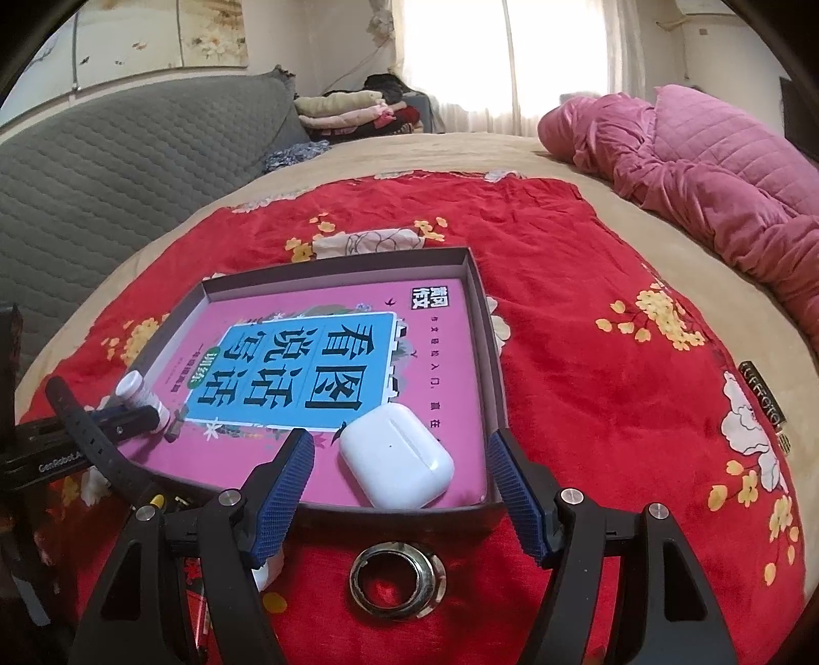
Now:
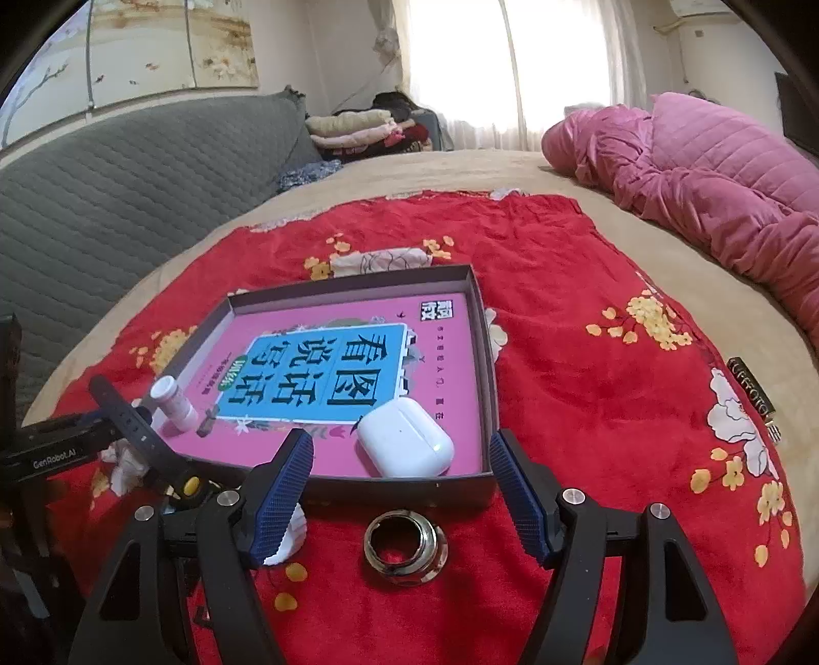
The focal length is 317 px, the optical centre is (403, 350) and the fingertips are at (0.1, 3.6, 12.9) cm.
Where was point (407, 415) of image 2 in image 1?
[397, 425]
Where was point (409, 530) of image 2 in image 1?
[401, 569]
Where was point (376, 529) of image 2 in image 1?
[363, 567]
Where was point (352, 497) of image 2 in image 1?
[338, 518]
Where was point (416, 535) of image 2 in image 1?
[410, 573]
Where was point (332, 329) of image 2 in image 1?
[312, 318]
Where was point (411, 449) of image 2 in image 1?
[403, 468]
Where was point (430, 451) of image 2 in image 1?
[426, 471]
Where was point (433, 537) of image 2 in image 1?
[429, 572]
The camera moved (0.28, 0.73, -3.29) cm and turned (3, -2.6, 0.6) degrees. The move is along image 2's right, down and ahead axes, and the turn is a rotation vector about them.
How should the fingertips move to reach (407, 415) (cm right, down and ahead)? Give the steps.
In image 1: (397, 425)
Lens distortion: small
Without the rotation = (397, 425) rotated by (-3, 2.6, -0.6) degrees = (412, 443)
Disparity in y = 443 − 415 = 28 px
Pixels from centre = 443 − 350 = 93 px
Depth = (focal length × move down − pixels from centre × move ahead) ÷ disparity = (317 × 0.73 − 93 × (-3.29)) ÷ 28 = (231.41 − (-305.97)) ÷ 28 = 537.38 ÷ 28 = 19.2 cm
Right of the camera = (x − centre x) × depth ÷ focal length = (407 − 403) × 19.2 ÷ 317 = 0.2 cm
Down from the camera = (y − centre y) × depth ÷ focal length = (415 − 350) × 19.2 ÷ 317 = 3.9 cm
From the fingertips = (right, down, depth) − fingertips = (0.2, 3.9, 19.2) − (0.1, 3.6, 12.9) = (0.1, 0.3, 6.3) cm
Between the fingers? no
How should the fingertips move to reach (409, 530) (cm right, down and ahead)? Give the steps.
In image 1: (401, 569)
Lens distortion: too large to triangulate
Depth by eye ≈ 13.7 cm
Right of the camera ≈ 0.3 cm
Down from the camera ≈ 8.8 cm
From the fingertips = (right, down, depth) − fingertips = (0.3, 8.8, 13.7) − (0.1, 3.6, 12.9) = (0.2, 5.2, 0.8) cm
Between the fingers? no
